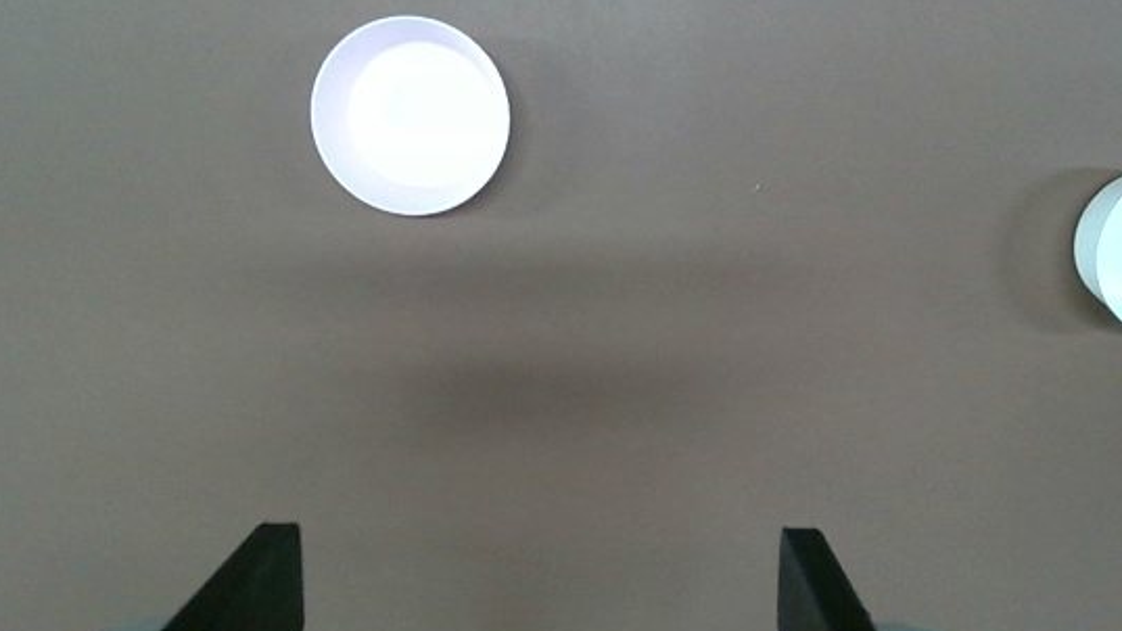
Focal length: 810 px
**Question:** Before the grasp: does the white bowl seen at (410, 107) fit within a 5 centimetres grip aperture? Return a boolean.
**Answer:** False

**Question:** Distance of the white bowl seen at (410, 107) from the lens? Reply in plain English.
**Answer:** The range from the camera to the white bowl seen at (410, 107) is 52.9 centimetres.

